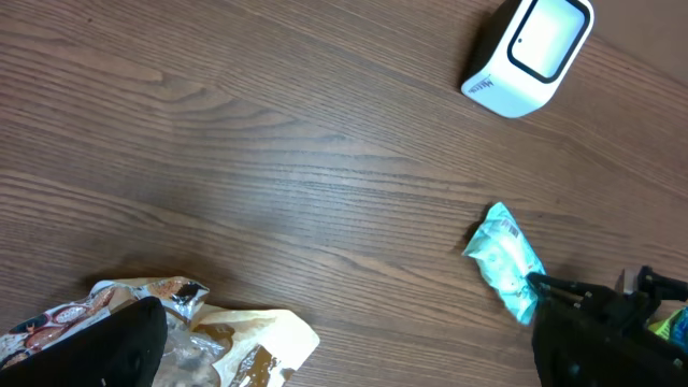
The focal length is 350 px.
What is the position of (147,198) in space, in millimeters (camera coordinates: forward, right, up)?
(323, -185, -3)

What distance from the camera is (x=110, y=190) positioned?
31.5cm

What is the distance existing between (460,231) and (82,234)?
390mm

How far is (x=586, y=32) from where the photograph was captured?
1.218ft

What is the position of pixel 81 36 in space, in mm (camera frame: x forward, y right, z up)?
(310, -238, 142)

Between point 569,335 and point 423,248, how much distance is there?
13.26 inches

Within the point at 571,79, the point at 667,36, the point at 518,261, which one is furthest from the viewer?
the point at 667,36

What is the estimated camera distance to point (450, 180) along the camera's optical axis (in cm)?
41.8

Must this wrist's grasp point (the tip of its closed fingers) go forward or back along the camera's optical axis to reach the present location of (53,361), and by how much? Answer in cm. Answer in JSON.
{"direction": "back", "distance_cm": 3.5}

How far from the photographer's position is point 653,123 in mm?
522

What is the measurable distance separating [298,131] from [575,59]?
40.3cm

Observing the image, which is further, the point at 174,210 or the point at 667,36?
the point at 667,36

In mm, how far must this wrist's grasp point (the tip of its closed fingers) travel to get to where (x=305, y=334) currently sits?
277

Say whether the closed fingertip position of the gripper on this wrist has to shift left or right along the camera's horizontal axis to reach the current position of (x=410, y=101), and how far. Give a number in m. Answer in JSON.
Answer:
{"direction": "right", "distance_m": 0.074}

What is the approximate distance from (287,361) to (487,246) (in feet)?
0.820

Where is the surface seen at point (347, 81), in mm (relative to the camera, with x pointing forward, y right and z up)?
(382, 1, 124)

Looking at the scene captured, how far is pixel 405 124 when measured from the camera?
0.402 meters

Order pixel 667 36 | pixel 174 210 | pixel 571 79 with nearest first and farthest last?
pixel 174 210
pixel 571 79
pixel 667 36

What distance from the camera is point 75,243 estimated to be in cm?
30.6

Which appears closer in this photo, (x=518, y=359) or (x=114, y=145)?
(x=114, y=145)

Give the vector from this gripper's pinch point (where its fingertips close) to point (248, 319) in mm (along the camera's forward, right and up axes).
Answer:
(234, -91, -85)

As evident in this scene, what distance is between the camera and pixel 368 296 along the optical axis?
0.385 meters

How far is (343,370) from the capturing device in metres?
0.376

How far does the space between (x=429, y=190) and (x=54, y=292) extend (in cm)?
37.9

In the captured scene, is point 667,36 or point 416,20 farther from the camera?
point 667,36

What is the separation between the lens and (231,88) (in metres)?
0.347

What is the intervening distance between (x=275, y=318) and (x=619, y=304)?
0.340 m
